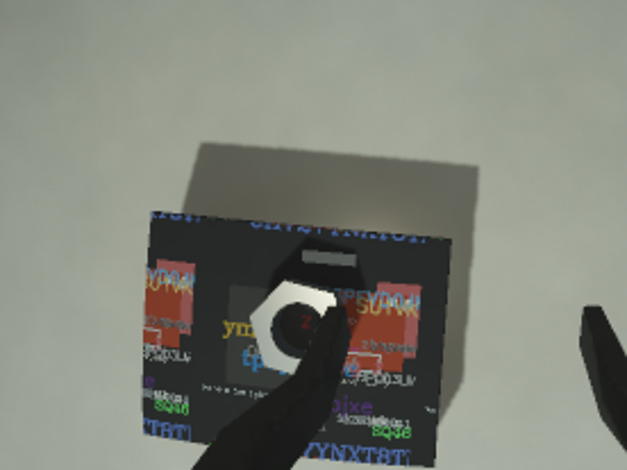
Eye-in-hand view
Verify: the point at (x=282, y=355) has smaller depth from the camera than the point at (x=332, y=28).
Answer:
yes
Verify: the point at (x=46, y=166) has smaller depth from the camera than the nut located at (x=271, y=328).
Answer:
no
The point at (x=96, y=173) — depth, in cm?
Answer:
34.7 cm
Which one is less deep in the scene, the point at (x=237, y=57) or the box located at (x=223, y=357)?
Answer:
the box located at (x=223, y=357)
Give the depth of the point at (x=223, y=364) relative to the camera. Answer in cm.
Answer:
29.1 cm
how far is it the box located at (x=223, y=357) to the nut located at (x=271, y=328)
Answer in cm.
Answer:
3.8 cm
